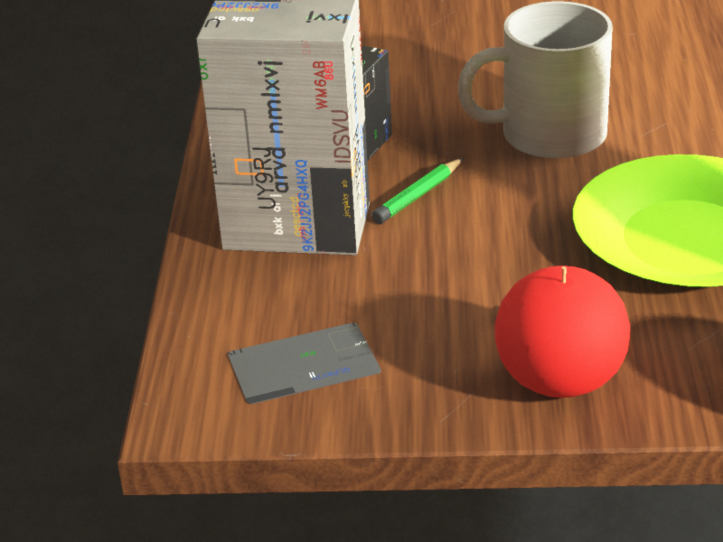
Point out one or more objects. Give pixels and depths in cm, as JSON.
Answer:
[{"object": "card", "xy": [303, 363], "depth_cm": 98.6}, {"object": "pencil", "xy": [414, 191], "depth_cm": 112.4}]

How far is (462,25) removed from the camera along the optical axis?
1347mm

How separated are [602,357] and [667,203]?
0.758 ft

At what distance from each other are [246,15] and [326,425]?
27.3 cm

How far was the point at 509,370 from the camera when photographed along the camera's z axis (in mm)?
936

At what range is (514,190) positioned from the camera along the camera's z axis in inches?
44.72

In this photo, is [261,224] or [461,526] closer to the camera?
[261,224]

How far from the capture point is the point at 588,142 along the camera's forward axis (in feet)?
3.830

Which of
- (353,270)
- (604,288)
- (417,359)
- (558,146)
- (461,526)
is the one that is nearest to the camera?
(604,288)

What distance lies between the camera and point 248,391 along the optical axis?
96.7 cm

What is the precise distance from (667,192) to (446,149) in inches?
6.82

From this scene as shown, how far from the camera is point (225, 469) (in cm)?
92.5

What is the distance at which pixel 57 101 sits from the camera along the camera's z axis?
108.67 inches

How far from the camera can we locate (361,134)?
107.3 centimetres

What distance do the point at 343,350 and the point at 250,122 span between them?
0.532 ft

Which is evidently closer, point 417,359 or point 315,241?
point 417,359

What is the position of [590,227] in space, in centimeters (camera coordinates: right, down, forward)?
(15.5, -3.0, 106.5)

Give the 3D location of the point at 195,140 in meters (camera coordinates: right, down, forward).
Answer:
(-0.128, -0.101, 1.214)
